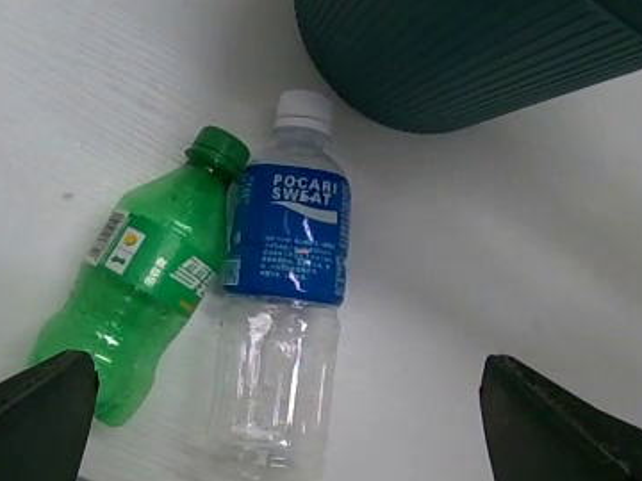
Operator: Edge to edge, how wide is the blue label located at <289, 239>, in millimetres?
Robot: That'd be about 62 mm.
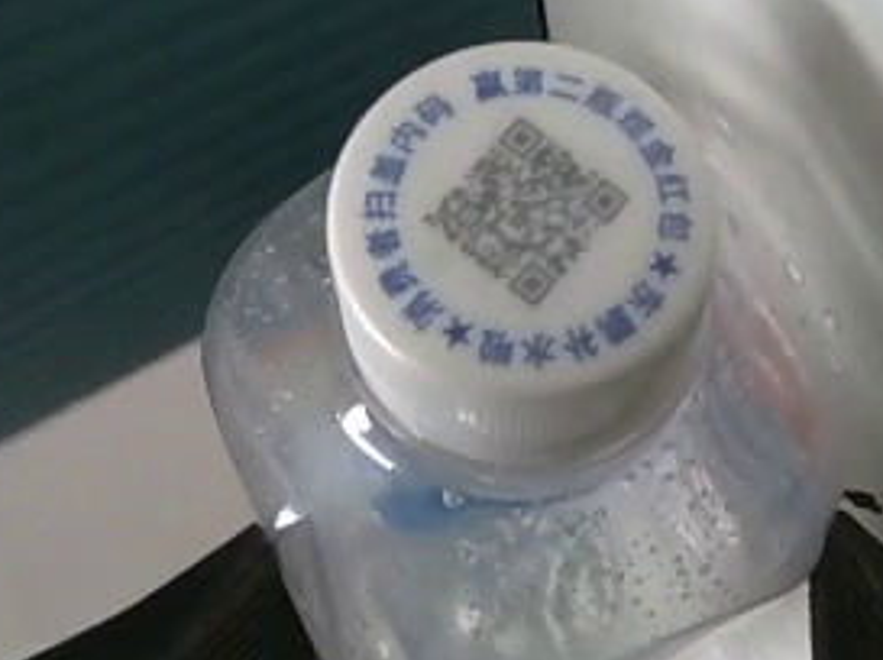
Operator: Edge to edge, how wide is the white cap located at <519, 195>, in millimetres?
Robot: That'd be about 29 mm.
